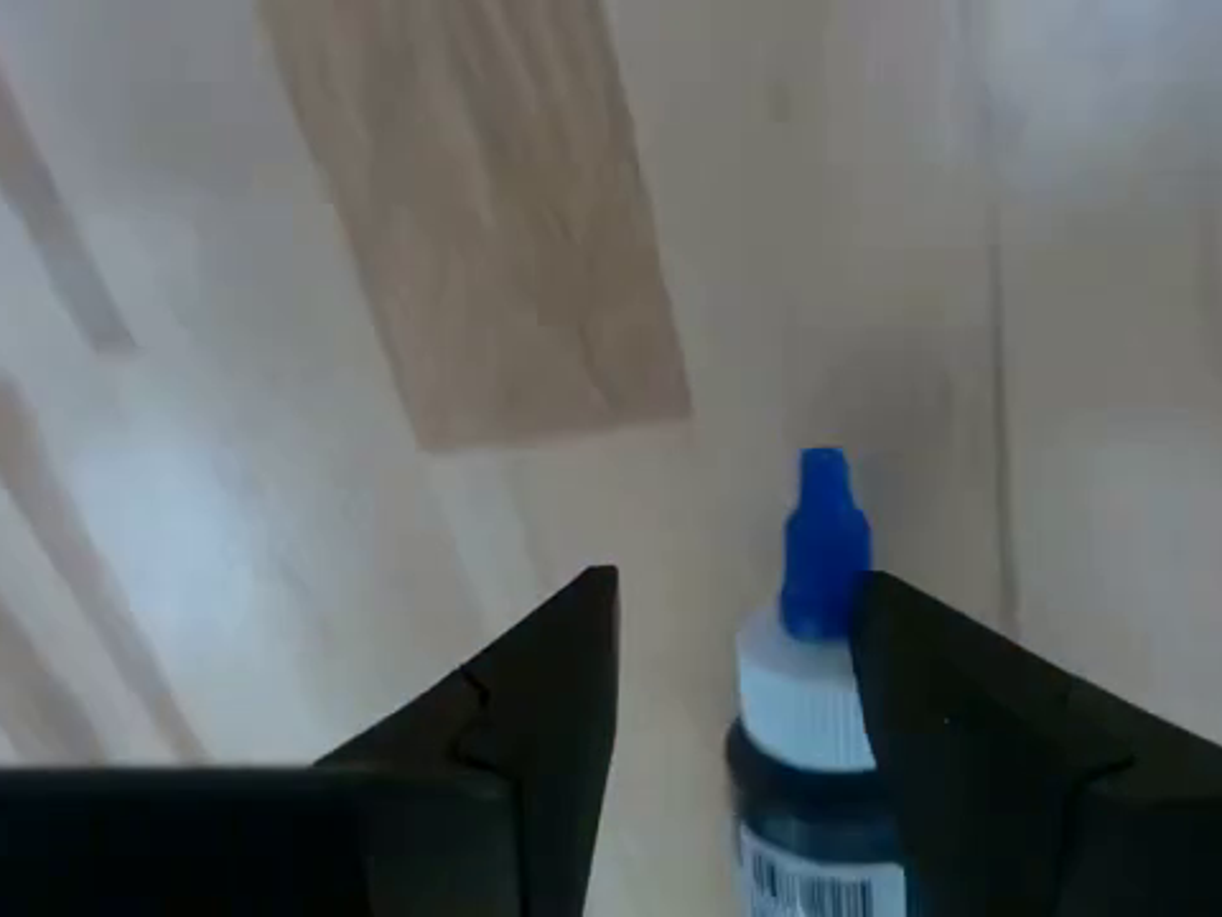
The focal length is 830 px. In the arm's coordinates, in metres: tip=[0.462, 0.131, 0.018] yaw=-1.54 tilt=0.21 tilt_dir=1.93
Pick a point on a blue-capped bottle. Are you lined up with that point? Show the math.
Blue-capped bottle: pixel (813, 671)
Going straight down, the gripper lands at: (761, 510)
Error right in the picture ≈ 0.010 m
Error up in the picture ≈ -0.007 m
Picture right, in the arm's axes = (cos(yaw), sin(yaw)) = (cos(-1.54), sin(-1.54)) = (0.031, -1.000)
Picture up, in the arm's axes = (-sin(yaw), cos(yaw)) = (1.000, 0.031)
Move = error right × picture right + error up × picture up = 0.010 × (0.031, -1.000) + (-0.007) × (1.000, 0.031) = (-0.007, -0.010) m
New position = tip + move = (0.462, 0.131) + (-0.007, -0.010) = (0.455, 0.121) m
Length of the move = √((-0.007)² + (-0.010)²) = 0.012 m
Lined up (within 0.02 m)? 0.012 < 0.02, so yes
